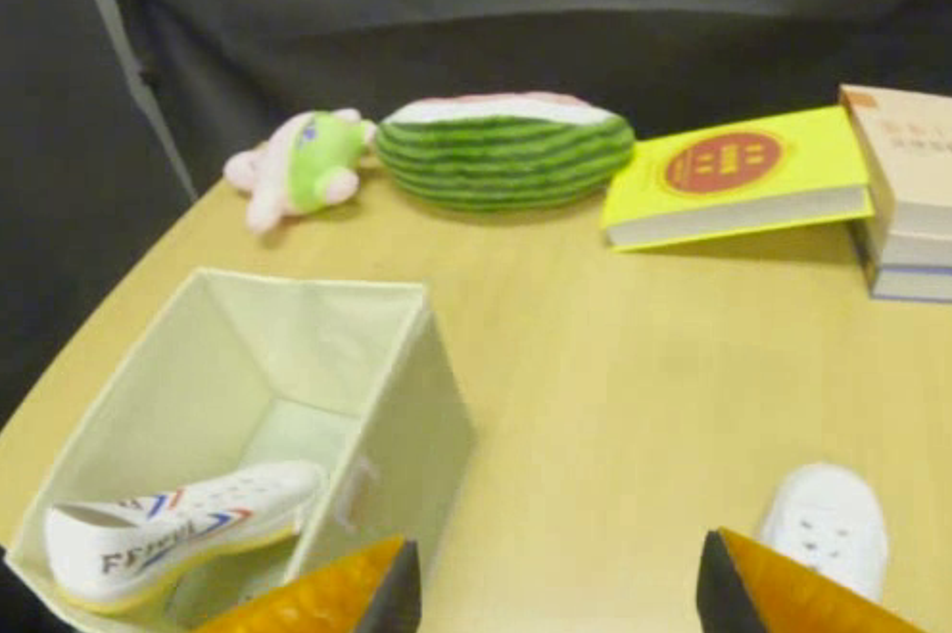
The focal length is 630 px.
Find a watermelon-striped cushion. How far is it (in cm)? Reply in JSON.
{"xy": [503, 150], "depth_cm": 62.7}
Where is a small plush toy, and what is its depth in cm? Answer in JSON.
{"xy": [300, 165], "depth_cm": 69.6}
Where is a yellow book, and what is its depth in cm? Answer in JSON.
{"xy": [734, 177], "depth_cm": 60.0}
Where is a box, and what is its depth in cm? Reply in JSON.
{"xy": [392, 373], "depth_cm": 33.0}
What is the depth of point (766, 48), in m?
0.733
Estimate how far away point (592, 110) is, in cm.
67.2
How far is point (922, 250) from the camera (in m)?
0.504
